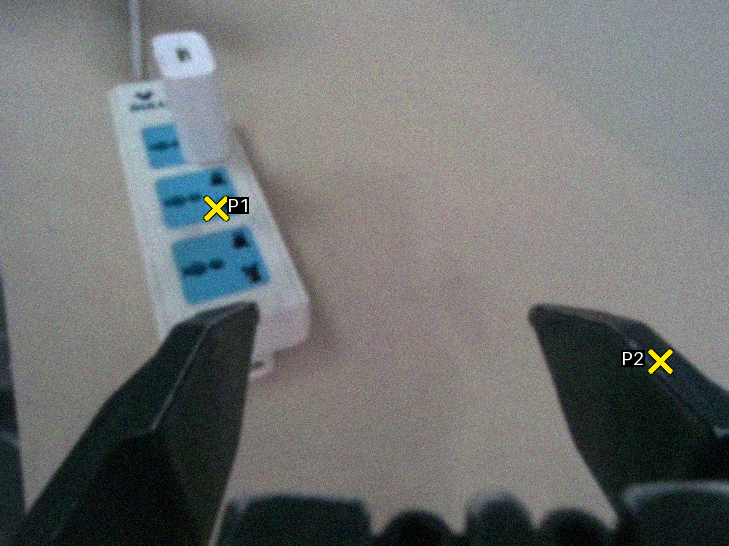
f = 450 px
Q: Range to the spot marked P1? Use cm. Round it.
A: 21 cm.
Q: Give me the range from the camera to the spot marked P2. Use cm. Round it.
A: 7 cm.
